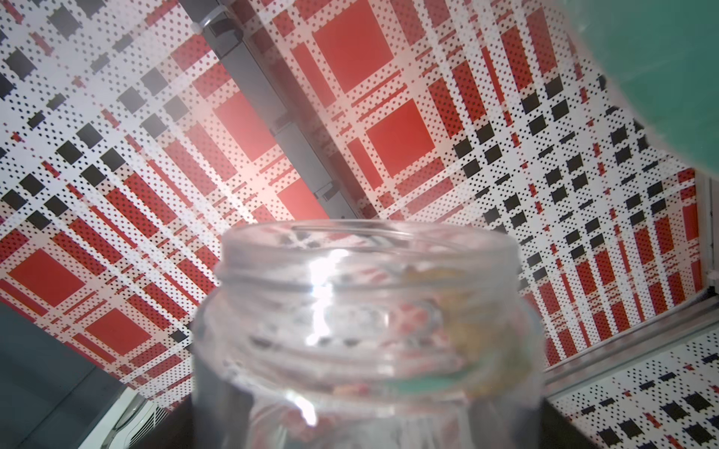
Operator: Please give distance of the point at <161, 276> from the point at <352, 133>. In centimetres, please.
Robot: Roughly 34.1 centimetres.
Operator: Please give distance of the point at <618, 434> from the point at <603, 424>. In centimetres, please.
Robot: Roughly 1.9 centimetres.
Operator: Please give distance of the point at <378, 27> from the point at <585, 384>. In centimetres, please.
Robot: Roughly 66.2 centimetres.
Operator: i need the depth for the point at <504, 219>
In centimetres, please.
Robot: 39.0 centimetres or so.
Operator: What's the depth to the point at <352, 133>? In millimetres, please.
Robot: Looks like 327 millimetres.
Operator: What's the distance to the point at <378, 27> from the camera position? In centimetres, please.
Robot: Looks like 29.2 centimetres.
